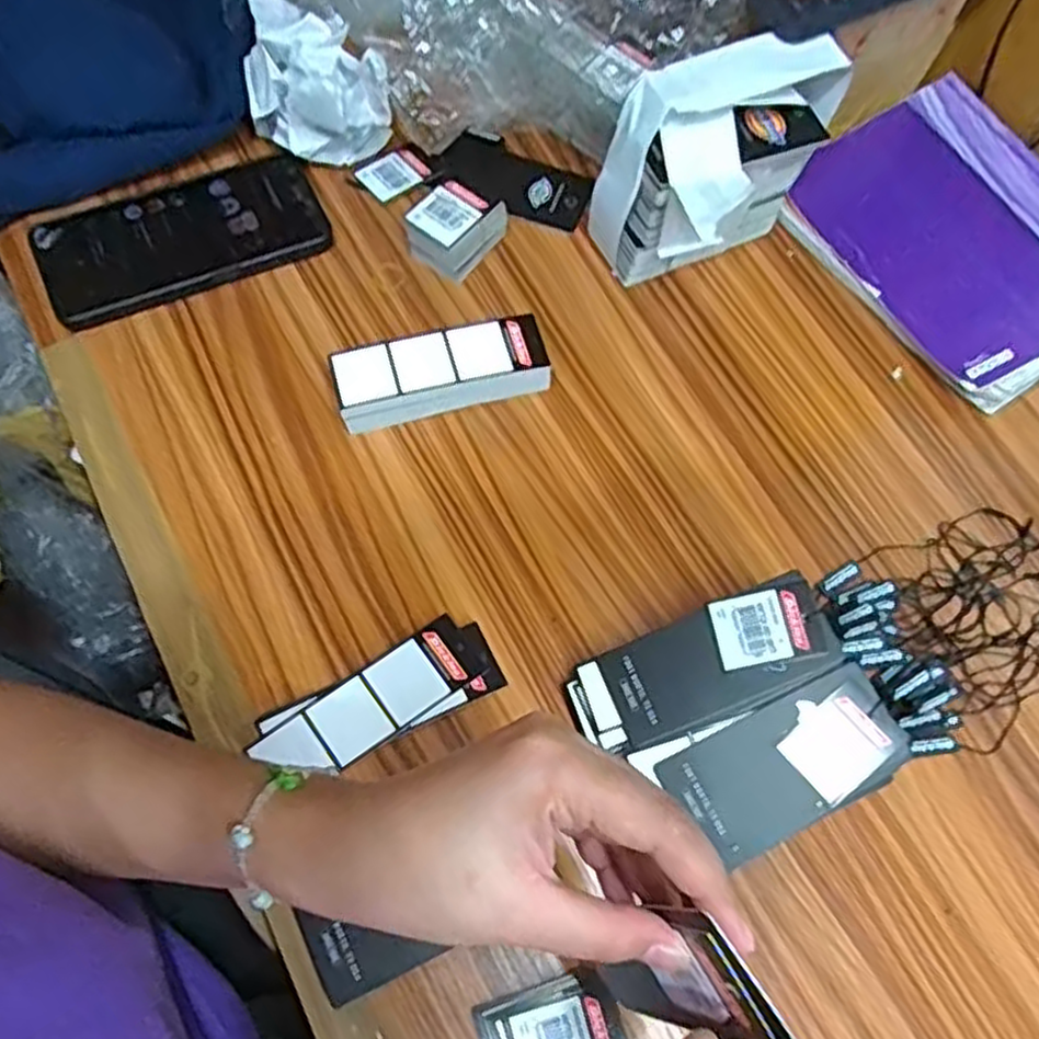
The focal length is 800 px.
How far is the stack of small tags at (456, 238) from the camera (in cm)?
49.1
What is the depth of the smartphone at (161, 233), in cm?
49.1
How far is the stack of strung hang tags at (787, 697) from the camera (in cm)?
38.1
